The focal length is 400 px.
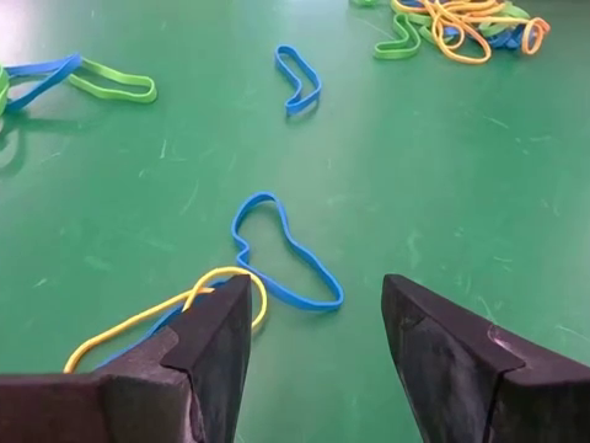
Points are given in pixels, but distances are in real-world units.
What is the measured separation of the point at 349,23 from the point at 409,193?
0.192 m

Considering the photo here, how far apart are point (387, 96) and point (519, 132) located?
86 mm

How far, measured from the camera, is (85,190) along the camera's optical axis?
8.15 inches

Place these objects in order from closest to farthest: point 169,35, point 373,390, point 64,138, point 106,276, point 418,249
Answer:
point 373,390 → point 106,276 → point 418,249 → point 64,138 → point 169,35

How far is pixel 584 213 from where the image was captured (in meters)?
0.219

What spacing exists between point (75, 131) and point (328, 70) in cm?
17.6

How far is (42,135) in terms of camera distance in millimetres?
231

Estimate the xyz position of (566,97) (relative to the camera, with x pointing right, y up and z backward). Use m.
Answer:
(0.191, 0.087, -0.286)

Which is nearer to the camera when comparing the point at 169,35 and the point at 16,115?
the point at 16,115

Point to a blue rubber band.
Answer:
[283,251]

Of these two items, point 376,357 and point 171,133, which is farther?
point 171,133

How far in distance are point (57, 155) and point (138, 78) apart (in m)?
0.077

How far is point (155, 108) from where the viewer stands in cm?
25.3

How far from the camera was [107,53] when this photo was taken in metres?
0.290

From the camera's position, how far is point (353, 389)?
0.153 metres

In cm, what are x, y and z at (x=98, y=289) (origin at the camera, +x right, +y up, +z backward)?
(-8.7, -3.0, -17.2)

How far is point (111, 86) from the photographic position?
26.5 centimetres

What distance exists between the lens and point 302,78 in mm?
283
